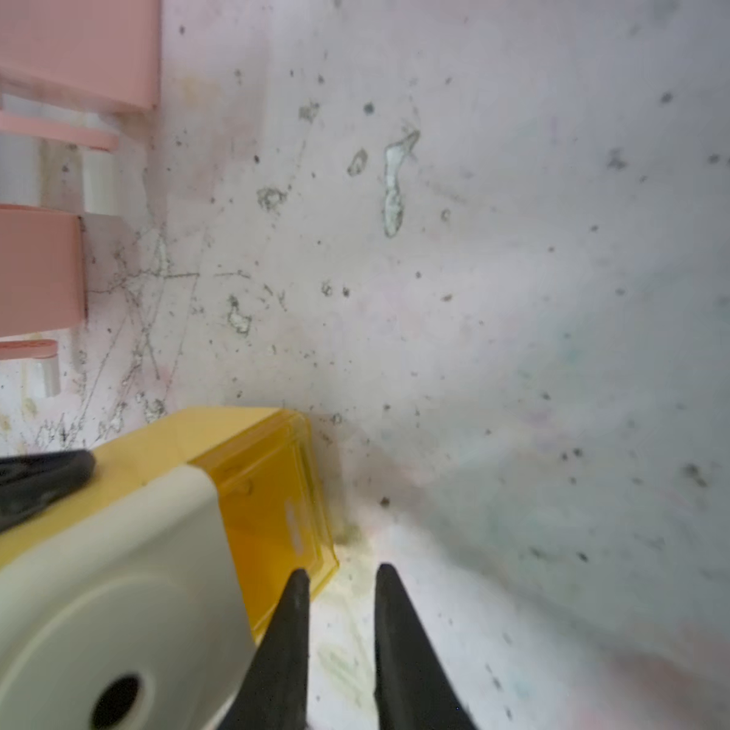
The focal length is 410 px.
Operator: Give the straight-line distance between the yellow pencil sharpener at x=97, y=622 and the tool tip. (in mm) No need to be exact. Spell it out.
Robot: fifty millimetres
